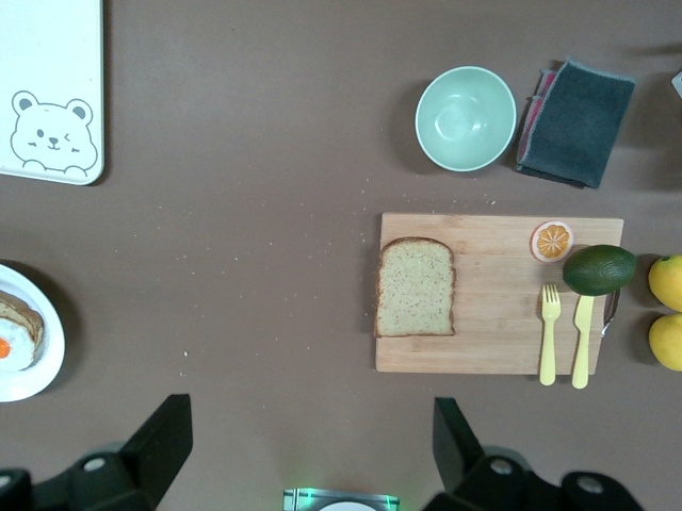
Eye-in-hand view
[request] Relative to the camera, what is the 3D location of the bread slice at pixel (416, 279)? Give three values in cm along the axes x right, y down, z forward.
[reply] (9.9, 3.0, 56.7)
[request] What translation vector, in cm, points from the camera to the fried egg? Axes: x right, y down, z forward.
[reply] (-47.3, 13.3, 59.3)
